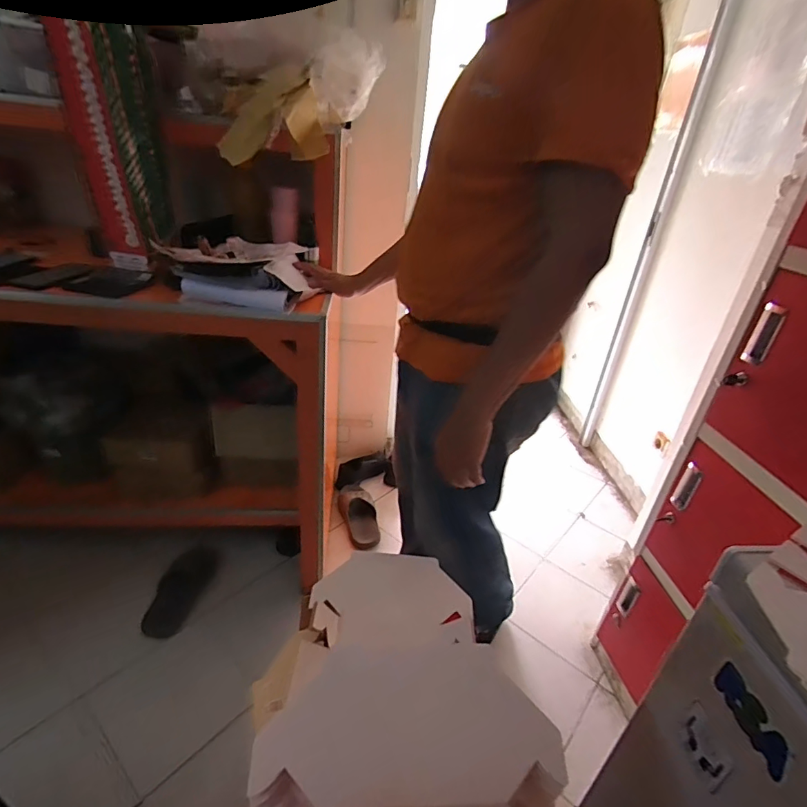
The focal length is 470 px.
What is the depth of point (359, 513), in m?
1.605
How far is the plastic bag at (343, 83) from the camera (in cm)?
104.7
